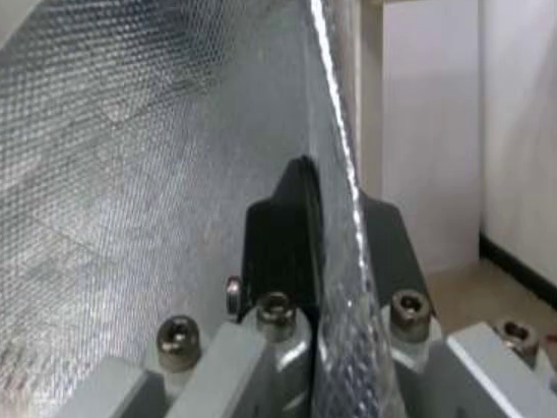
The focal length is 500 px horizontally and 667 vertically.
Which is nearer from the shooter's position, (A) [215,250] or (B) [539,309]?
(A) [215,250]

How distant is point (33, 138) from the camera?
163 mm

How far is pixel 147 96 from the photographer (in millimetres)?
174

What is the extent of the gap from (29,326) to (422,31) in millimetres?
1400

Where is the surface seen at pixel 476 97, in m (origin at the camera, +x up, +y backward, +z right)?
(0.256, -1.495, 0.604)

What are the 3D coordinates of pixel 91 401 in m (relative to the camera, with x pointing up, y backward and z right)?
(-0.022, -0.076, -0.029)

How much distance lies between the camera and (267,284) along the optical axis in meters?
0.104

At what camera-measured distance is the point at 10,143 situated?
160 mm

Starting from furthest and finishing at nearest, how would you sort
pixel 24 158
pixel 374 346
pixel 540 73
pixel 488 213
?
pixel 488 213, pixel 540 73, pixel 24 158, pixel 374 346

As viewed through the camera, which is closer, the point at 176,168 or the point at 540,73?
the point at 176,168

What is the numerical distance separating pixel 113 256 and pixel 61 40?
0.061 m

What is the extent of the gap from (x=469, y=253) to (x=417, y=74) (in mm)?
486

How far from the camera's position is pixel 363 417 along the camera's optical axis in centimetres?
9.0

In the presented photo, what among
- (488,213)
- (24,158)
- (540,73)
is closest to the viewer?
(24,158)

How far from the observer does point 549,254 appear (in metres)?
1.315

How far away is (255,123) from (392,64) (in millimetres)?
1319

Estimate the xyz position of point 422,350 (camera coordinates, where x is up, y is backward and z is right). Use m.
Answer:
(-0.020, -0.094, 0.027)

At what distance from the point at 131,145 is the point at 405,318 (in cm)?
11.8

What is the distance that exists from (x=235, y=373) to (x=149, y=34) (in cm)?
11.3

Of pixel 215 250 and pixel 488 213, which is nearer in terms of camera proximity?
pixel 215 250

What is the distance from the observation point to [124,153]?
6.97 inches

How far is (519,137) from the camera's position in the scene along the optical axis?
1362 mm

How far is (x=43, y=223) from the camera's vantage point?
17.1 cm
